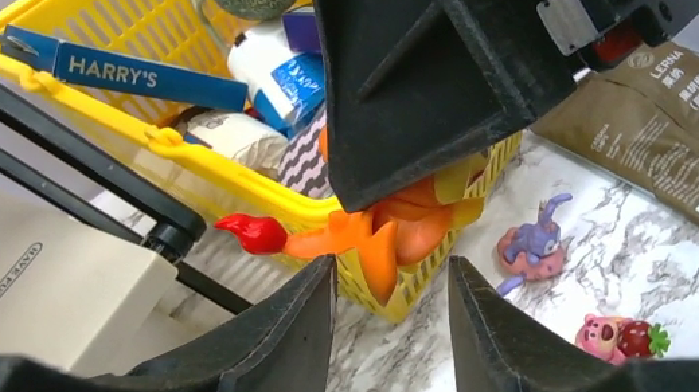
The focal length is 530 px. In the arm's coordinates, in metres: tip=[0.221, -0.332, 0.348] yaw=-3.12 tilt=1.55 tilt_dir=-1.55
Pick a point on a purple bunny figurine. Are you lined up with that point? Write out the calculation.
Purple bunny figurine: at (531, 254)
Spot straight below the gripper: (391, 270)
Error right in the image ≈ 0.068 m
Error up in the image ≈ 0.182 m
Image right, in the arm's axes = (cos(yaw), sin(yaw)) = (cos(-3.12), sin(-3.12)) = (-1.000, -0.022)
Image up, in the arm's axes = (-sin(yaw), cos(yaw)) = (0.022, -1.000)
Move = error right × image right + error up × image up = 0.068 × (-1.000, -0.022) + 0.182 × (0.022, -1.000) = (-0.064, -0.183) m
New position = tip + move = (0.221, -0.332) + (-0.064, -0.183) = (0.157, -0.515) m
Distance to move = √((-0.064)² + (-0.183)²) = 0.194 m
Lined up (within 0.02 m)? 0.194 ≥ 0.02, so no
